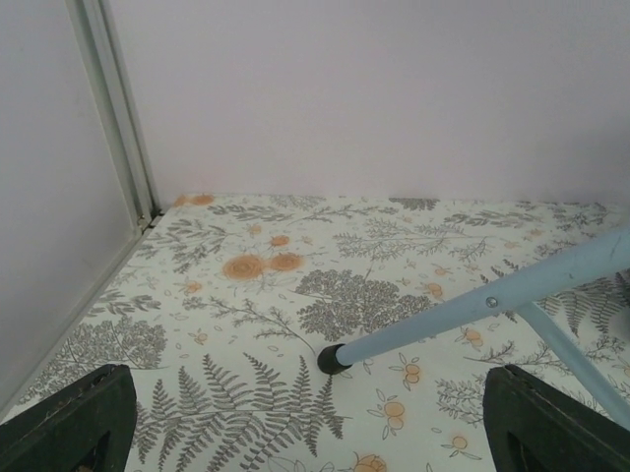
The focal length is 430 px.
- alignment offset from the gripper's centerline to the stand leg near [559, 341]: 10.4 centimeters right, 4.3 centimeters down
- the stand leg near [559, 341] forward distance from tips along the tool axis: 7.0 centimeters
